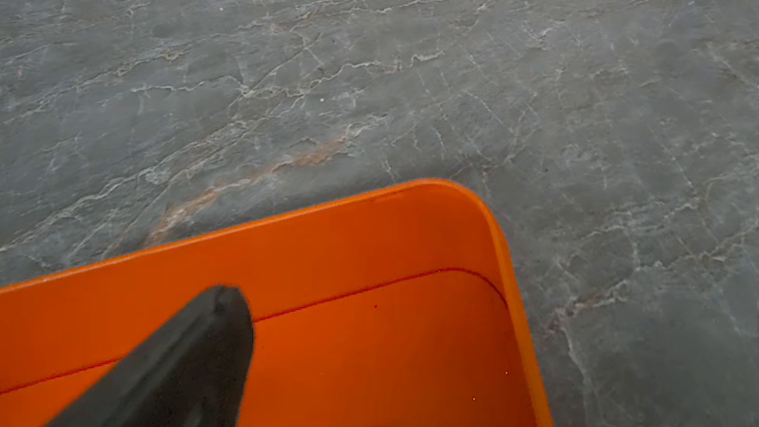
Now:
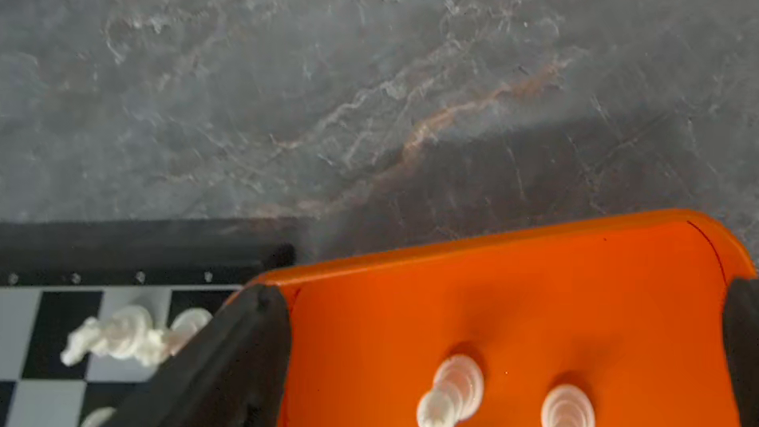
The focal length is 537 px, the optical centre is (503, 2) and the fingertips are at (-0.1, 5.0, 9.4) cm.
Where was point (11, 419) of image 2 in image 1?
out of view
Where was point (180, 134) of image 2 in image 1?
out of view
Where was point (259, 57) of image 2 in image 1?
out of view
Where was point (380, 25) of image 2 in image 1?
[158, 114]
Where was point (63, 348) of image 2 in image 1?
out of view
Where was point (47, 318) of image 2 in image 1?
out of view
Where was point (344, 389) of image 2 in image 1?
out of view
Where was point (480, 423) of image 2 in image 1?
out of view
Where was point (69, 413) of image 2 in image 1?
out of view
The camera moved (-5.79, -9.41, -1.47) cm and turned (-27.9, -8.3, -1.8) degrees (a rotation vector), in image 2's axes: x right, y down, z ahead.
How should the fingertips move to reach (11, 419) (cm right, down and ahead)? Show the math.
In image 1: out of view, so can't triangulate
Estimated depth ≈ 21.9 cm
Right of the camera ≈ -20.1 cm
Down from the camera ≈ 16.0 cm
Offset = (right, down, depth) − fingertips = (-20.1, 16.0, 21.9) − (-0.1, 5.0, 9.4) = (-20.0, 11.0, 12.5) cm
Would closing now pinch that exact spot? no
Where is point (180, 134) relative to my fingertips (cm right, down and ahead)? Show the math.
In image 1: out of view, so can't triangulate
Estimated depth ≈ 27.0 cm
Right of the camera ≈ -16.2 cm
Down from the camera ≈ 6.2 cm
Offset = (right, down, depth) − fingertips = (-16.2, 6.2, 27.0) − (-0.1, 5.0, 9.4) = (-16.1, 1.2, 17.6) cm
Would closing now pinch that exact spot? no
